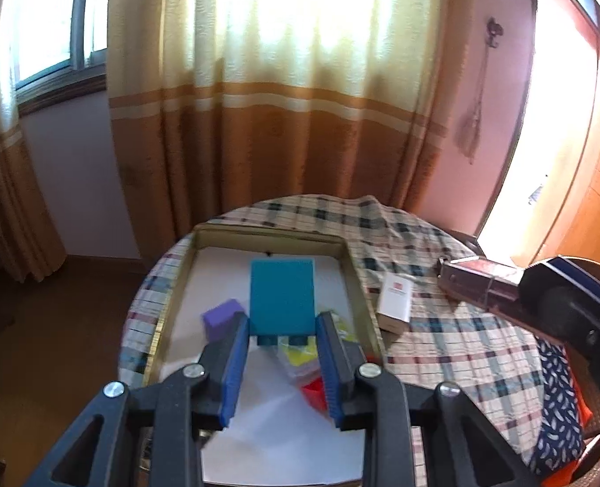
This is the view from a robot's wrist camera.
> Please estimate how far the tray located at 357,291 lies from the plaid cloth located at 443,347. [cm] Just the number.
14.0
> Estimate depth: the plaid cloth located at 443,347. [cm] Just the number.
28.3
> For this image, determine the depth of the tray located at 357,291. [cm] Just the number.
29.0
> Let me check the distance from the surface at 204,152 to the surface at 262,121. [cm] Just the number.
17.4
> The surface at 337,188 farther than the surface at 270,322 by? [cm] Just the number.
63.0
